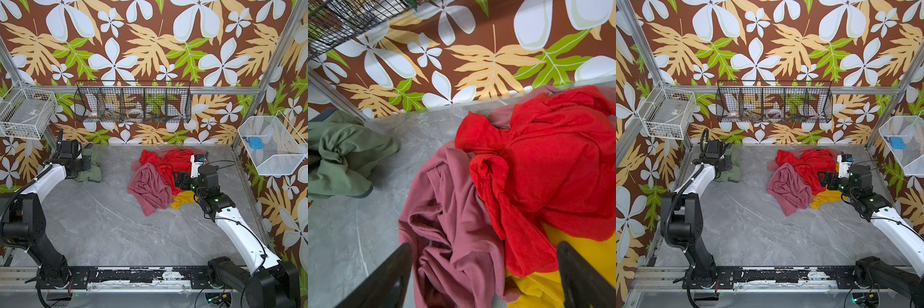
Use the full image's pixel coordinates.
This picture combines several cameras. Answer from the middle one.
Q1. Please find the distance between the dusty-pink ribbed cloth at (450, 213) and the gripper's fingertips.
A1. 19.2 centimetres

